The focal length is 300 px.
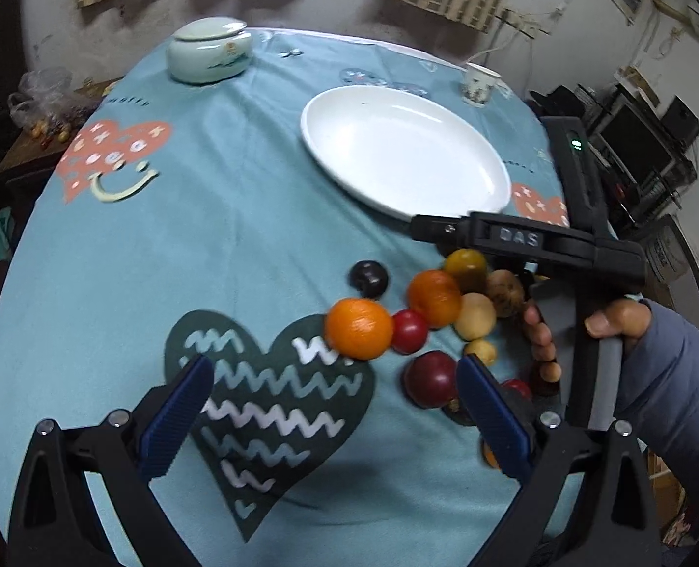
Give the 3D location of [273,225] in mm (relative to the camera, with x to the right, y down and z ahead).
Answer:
(-61, -46, 235)

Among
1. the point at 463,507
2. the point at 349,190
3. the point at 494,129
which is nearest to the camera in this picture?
the point at 463,507

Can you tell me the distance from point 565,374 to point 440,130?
0.332m

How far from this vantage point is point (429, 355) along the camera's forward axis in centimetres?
19.4

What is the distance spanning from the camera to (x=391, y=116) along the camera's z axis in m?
0.344

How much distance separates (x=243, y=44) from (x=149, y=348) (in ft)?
1.317

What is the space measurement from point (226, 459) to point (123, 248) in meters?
0.178

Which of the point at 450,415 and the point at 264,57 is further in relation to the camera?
the point at 264,57

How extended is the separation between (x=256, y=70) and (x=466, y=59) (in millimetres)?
1096

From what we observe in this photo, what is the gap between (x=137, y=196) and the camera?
0.213 meters

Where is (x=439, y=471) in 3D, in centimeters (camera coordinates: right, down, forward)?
(6.7, 13.6, 18.1)

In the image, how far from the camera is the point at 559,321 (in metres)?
0.165

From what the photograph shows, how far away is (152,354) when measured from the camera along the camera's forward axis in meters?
0.170

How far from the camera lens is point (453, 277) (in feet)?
0.790

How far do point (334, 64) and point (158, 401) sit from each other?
0.502 meters

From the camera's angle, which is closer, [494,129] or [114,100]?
[114,100]

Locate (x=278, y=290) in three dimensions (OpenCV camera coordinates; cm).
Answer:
(-5.1, 0.5, 21.3)

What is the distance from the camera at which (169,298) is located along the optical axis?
189 millimetres

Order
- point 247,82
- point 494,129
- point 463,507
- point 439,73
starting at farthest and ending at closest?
1. point 439,73
2. point 494,129
3. point 247,82
4. point 463,507

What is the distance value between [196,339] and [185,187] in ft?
0.454

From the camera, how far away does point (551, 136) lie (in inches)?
5.38

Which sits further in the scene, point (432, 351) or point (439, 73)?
point (439, 73)

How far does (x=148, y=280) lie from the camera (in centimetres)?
18.9
